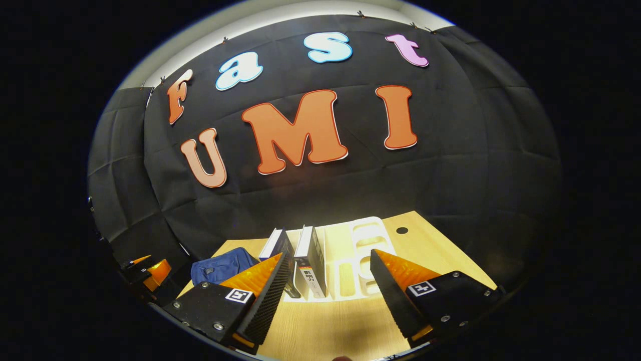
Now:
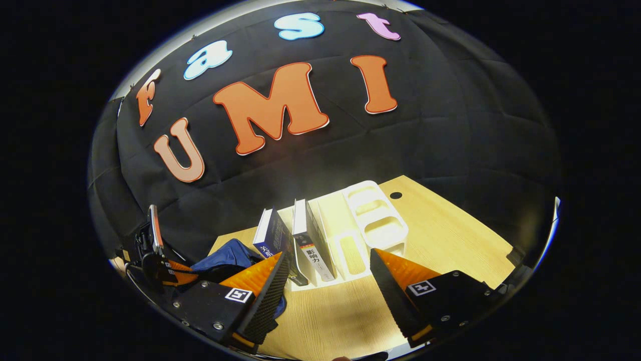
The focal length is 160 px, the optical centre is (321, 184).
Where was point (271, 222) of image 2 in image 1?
[279, 242]
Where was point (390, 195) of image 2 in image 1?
[396, 230]
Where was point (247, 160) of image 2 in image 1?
[267, 179]
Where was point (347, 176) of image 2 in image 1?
[357, 208]
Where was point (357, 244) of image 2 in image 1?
[353, 270]
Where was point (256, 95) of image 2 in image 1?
[282, 119]
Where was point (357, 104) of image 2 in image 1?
[377, 138]
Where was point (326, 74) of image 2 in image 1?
[350, 104]
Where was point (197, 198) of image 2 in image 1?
[214, 202]
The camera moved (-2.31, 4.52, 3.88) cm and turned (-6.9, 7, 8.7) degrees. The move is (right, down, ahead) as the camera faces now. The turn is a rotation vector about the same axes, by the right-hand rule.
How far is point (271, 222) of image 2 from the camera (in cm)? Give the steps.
Same point in image 1: (279, 242)
Lens distortion: too large to triangulate
Estimated depth ≈ 36.1 cm
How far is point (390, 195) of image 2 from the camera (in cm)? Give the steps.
Same point in image 1: (396, 230)
Lens distortion: too large to triangulate
Estimated depth ≈ 65.6 cm
